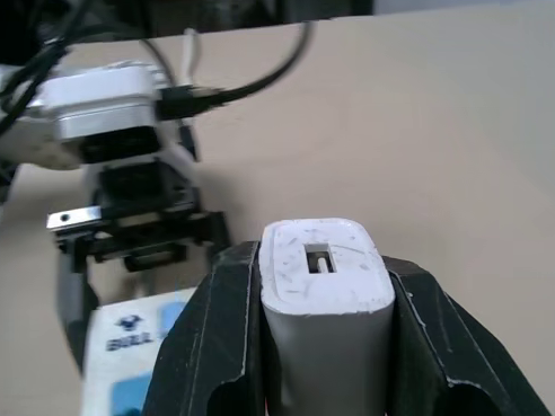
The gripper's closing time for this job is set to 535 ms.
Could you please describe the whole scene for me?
Black gripper jaws in the foreground are around a pale, block-shaped object with a small slot in its top. At the left, another robot arm with a dark gripper and cables is over a printed item with blue areas. Both are above a plain beige surface.
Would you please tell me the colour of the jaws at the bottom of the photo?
The jaws at the bottom are black.
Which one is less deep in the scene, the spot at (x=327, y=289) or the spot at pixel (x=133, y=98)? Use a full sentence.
The nearer to the camera, of the spot at (x=327, y=289) and the spot at pixel (x=133, y=98), is the spot at (x=327, y=289).
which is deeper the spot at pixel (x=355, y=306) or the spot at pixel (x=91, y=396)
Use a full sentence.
For the spot at pixel (x=355, y=306) versus the spot at pixel (x=91, y=396), the deeper object is the spot at pixel (x=91, y=396).
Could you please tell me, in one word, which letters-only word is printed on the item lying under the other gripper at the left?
Bull
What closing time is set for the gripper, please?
It is 535 ms.
